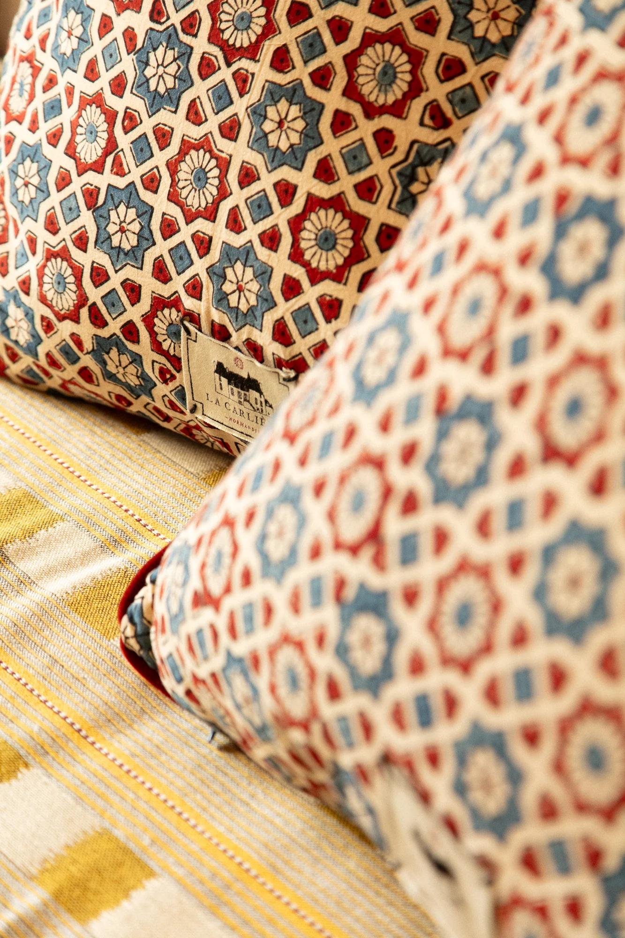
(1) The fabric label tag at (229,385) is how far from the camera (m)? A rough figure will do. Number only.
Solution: 0.68
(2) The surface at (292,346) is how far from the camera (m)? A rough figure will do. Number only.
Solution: 0.64
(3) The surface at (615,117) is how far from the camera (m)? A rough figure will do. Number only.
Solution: 0.48
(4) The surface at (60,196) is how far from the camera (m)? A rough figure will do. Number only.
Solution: 0.72
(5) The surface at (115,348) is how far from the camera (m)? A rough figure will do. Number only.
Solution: 0.72
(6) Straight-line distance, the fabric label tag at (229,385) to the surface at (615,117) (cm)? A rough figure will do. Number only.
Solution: 26
